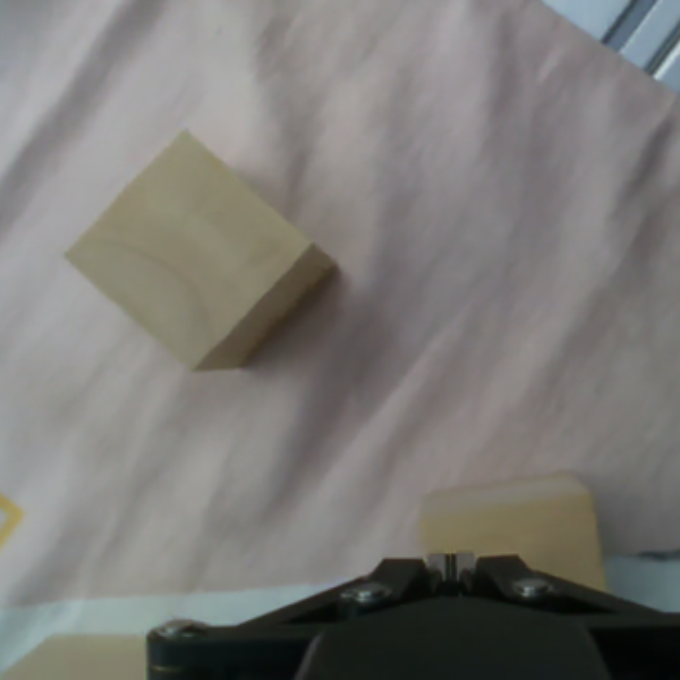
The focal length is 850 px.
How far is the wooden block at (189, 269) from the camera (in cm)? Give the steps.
Real size ≈ 5.6 cm
Edges: (140, 324), (257, 197)
Size in pixels = √((257 - 140)² + (324 - 197)²) = 173 px
Depth = focal length × real size / size in pixels = 850 × 5.6 / 173 = 27.5 cm
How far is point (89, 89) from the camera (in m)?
0.340
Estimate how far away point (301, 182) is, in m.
0.341
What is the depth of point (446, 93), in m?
0.343
